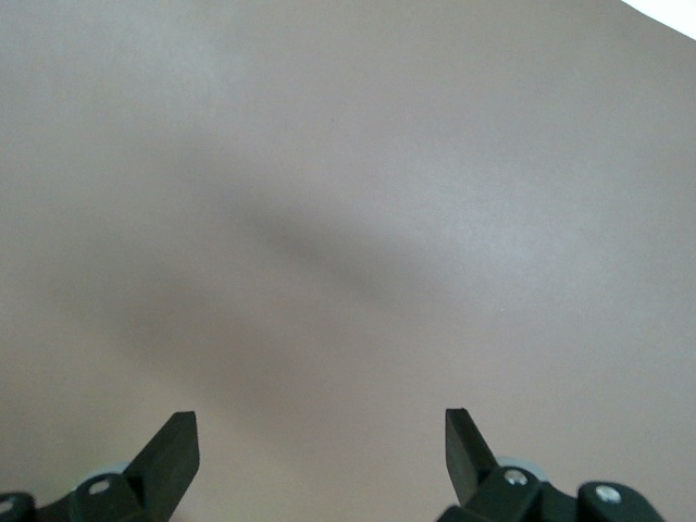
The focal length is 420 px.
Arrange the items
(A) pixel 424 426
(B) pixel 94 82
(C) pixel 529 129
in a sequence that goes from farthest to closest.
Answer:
(B) pixel 94 82
(A) pixel 424 426
(C) pixel 529 129

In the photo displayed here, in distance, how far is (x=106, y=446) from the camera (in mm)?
665

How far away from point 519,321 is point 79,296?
0.650 meters

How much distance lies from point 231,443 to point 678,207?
681 millimetres

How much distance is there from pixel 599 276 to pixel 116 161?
69.0cm

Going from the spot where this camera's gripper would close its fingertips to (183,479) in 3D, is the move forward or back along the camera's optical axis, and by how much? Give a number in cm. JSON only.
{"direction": "back", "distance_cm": 2.7}

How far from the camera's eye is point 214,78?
0.588 meters

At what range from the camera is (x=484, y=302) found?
553mm

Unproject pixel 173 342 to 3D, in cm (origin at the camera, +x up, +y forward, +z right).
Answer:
(-11.9, 63.0, -26.7)

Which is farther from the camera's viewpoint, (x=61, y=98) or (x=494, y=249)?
(x=61, y=98)

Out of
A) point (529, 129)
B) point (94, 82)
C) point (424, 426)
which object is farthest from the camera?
point (94, 82)

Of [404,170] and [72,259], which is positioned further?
[72,259]

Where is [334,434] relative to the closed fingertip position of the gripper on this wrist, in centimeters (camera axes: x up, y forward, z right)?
(-18.6, 43.7, -1.3)

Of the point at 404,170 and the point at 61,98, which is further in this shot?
the point at 61,98

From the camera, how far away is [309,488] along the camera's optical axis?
61.4cm

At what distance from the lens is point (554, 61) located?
0.516m

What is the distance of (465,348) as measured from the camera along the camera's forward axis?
22.12 inches

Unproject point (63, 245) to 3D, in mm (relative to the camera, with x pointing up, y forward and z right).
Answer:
(27, 647, -446)

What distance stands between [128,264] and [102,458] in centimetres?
31.9

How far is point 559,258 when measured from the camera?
53.4 cm

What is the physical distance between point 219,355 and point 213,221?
0.197 meters

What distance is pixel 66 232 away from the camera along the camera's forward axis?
0.644m

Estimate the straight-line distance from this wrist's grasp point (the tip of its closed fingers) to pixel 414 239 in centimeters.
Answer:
41.9

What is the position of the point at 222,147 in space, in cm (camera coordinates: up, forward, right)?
(16.3, 59.4, -18.1)

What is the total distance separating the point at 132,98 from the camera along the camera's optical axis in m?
0.610

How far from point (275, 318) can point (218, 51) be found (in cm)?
38.2

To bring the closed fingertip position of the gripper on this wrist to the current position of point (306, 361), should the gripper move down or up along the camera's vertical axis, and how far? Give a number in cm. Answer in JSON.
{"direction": "down", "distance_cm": 8.1}
